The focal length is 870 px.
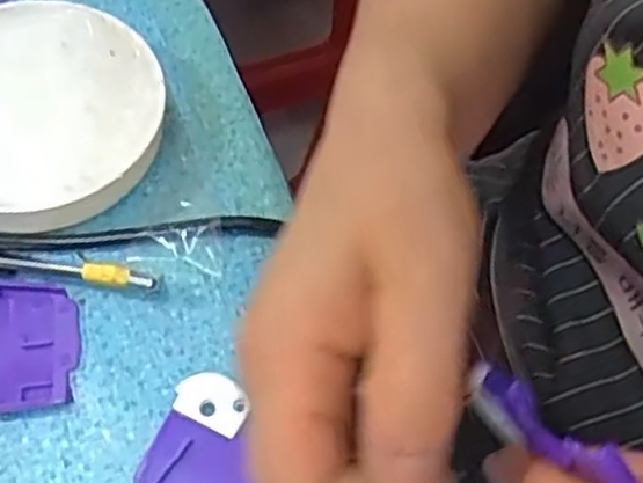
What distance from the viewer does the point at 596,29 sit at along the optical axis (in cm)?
30.2

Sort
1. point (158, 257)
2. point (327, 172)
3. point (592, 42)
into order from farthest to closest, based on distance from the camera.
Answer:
1. point (158, 257)
2. point (592, 42)
3. point (327, 172)

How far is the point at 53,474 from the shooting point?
301 millimetres

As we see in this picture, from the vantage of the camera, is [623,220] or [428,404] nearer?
[428,404]

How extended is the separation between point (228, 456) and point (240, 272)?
73 mm

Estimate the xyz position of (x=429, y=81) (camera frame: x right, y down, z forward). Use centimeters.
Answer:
(3.3, -4.9, 26.5)

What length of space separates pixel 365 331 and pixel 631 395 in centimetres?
16.5

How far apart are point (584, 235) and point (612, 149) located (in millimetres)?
49

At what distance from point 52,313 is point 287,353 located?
0.457 ft

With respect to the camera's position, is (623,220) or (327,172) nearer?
(327,172)

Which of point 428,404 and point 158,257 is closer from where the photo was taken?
point 428,404

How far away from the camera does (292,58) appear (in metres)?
1.079

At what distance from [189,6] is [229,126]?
73mm

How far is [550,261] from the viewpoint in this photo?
36.7 centimetres

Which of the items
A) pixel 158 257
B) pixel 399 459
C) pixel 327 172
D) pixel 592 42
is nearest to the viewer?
pixel 399 459

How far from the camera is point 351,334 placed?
0.726ft

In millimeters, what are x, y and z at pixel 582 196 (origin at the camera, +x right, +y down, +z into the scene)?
(96, -17, 327)

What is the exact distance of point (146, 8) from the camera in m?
0.403

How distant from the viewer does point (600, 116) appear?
30.7cm

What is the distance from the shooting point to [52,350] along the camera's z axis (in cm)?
31.7

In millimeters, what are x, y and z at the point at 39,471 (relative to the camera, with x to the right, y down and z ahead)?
(-98, 80, 301)

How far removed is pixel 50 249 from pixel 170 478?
10.1 cm

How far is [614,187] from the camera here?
0.307 meters
